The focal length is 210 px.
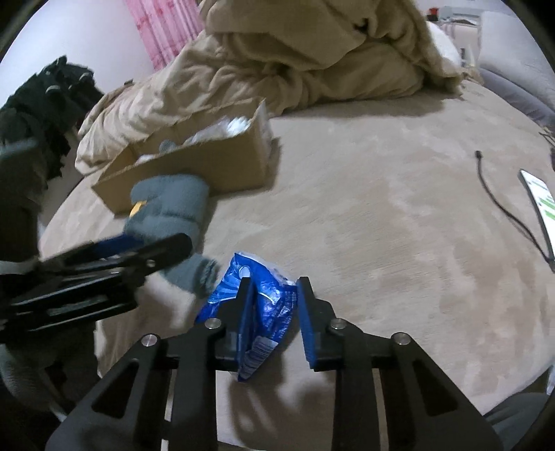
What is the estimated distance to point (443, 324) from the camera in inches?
3.57

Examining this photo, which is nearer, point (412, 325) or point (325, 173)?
point (412, 325)

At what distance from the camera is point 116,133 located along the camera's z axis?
1.461 feet

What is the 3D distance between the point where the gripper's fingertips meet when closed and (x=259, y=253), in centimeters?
4.3

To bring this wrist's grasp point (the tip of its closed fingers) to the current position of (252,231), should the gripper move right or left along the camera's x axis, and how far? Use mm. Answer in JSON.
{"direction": "left", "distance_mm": 20}

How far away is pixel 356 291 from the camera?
0.125m

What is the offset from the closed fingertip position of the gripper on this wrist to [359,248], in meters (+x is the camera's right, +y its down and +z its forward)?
(0.060, -0.021, 0.015)

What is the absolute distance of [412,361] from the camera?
0.171ft

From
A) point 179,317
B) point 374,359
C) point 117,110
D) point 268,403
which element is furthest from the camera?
point 117,110

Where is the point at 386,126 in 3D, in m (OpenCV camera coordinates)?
(0.166, -0.149, 0.258)

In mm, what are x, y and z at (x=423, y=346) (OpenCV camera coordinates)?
(88, 70, 89)

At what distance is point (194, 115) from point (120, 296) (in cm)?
27.3

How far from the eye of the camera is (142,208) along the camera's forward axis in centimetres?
19.5

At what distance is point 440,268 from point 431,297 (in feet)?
0.078

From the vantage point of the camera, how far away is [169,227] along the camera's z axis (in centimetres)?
16.9

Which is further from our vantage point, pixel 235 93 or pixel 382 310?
pixel 235 93

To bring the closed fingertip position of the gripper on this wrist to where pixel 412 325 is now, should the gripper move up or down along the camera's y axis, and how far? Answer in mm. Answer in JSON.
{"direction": "down", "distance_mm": 23}

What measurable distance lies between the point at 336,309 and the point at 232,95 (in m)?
0.392

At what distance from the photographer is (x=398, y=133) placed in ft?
0.788

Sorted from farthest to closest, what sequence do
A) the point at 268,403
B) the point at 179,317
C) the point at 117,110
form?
1. the point at 117,110
2. the point at 179,317
3. the point at 268,403

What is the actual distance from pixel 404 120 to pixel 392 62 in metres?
0.178

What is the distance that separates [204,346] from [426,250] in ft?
0.494

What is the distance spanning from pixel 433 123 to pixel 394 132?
0.337 ft

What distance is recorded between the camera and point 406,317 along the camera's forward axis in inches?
4.09

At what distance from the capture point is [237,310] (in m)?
0.089

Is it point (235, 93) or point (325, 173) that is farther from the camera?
point (235, 93)

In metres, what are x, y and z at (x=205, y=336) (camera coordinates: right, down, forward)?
(-0.025, 0.040, 0.069)
